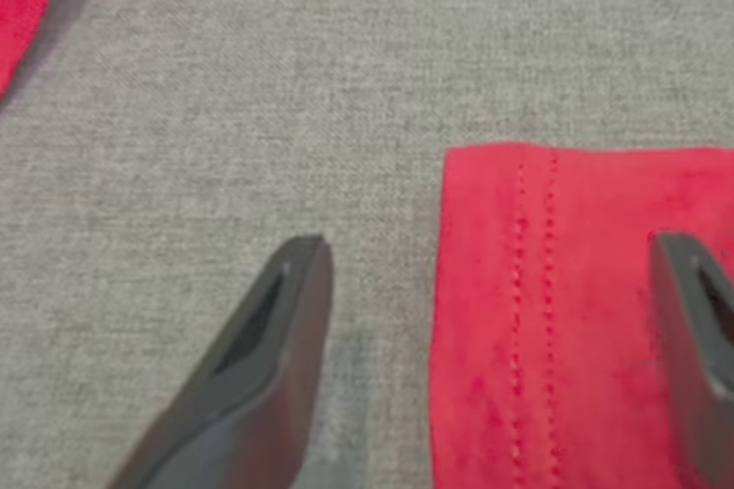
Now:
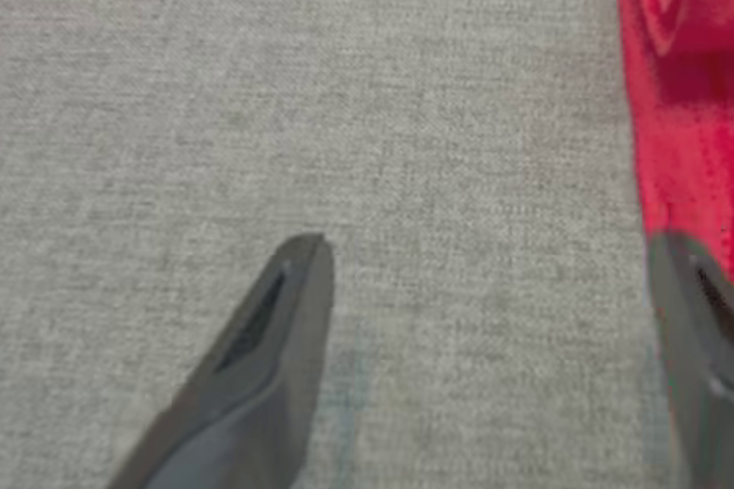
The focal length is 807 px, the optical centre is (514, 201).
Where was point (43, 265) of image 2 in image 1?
out of view
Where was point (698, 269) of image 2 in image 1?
on the gripper
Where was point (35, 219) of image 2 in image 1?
out of view
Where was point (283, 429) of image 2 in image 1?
on the gripper
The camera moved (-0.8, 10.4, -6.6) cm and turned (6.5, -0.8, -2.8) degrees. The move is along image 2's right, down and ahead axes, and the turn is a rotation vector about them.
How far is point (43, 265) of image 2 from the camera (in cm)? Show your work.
Match in image 1: out of view, so can't triangulate
Depth ≈ 12.8 cm
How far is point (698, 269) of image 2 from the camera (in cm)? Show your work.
Match in image 1: it moves with the camera, so can't triangulate
Depth ≈ 9.5 cm
